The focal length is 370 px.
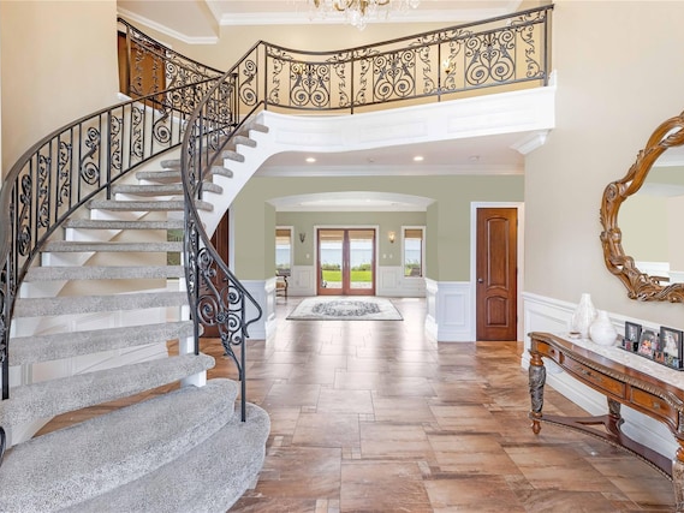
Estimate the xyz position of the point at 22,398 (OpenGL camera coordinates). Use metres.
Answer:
(-1.64, -0.73, -1.90)

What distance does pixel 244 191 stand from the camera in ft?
20.7

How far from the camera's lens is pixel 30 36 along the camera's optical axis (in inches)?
125

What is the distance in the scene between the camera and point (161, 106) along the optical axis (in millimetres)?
5106

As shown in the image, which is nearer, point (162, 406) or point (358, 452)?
point (162, 406)

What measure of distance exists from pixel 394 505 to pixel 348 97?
6.20 meters

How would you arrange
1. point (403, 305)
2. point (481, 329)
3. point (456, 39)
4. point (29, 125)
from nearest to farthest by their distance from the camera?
point (29, 125), point (456, 39), point (481, 329), point (403, 305)

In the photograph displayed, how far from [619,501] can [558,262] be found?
223 cm

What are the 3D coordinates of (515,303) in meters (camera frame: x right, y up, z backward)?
(2.90, -0.79, -6.20)

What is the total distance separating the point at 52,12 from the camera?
341 cm

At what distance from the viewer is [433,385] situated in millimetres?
4037

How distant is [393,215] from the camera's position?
41.7 ft

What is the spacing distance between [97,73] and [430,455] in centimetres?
494

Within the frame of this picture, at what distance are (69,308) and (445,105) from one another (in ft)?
13.5

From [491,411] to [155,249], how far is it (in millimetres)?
3274

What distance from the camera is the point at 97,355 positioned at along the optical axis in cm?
395

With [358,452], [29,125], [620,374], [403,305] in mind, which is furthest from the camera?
[403,305]

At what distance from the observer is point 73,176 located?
3.72 m

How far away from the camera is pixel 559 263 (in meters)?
3.79

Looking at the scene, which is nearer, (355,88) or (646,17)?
(646,17)

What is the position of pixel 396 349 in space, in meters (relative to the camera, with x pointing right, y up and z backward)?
(0.82, -1.39, -5.56)

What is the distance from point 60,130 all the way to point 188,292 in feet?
6.23

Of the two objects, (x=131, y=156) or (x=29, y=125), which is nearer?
(x=29, y=125)
